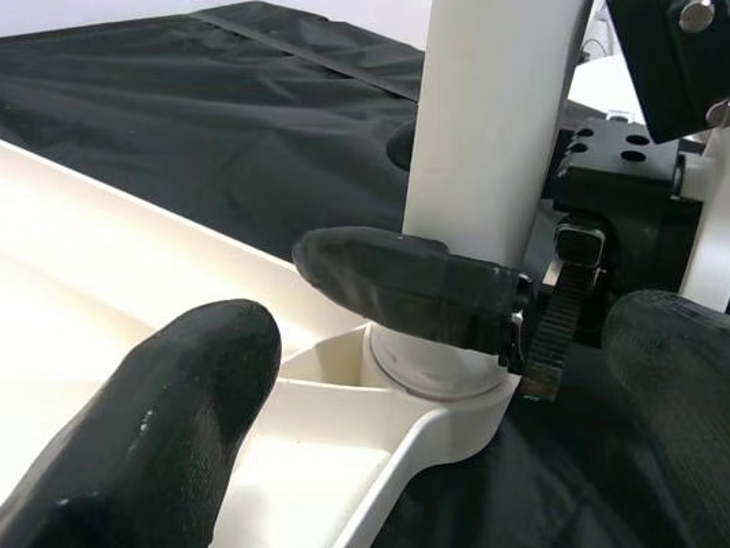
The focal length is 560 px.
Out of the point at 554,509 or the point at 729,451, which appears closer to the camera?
the point at 729,451

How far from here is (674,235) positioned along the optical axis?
0.12m

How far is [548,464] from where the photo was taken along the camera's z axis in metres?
0.19

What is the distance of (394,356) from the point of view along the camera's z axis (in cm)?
17.1

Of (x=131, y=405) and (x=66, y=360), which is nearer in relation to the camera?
(x=131, y=405)

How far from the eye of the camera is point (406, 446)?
162 mm

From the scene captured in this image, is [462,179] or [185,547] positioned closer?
[185,547]

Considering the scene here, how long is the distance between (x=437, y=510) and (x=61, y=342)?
15.6cm

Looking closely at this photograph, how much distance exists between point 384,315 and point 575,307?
44mm

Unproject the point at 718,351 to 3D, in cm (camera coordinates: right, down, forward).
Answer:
(4.6, 1.0, 7.0)

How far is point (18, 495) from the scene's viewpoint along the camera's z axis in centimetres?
5.9

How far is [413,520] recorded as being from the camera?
17.8cm

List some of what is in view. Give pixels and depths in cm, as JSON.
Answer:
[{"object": "leg", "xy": [497, 93], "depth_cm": 12.2}]

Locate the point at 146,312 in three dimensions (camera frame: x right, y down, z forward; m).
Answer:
(-0.087, 0.016, 0.224)

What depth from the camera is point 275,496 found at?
160mm

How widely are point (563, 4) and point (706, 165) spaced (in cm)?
4.5

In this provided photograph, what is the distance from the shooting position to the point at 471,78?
0.402 ft

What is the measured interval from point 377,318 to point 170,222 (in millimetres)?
132
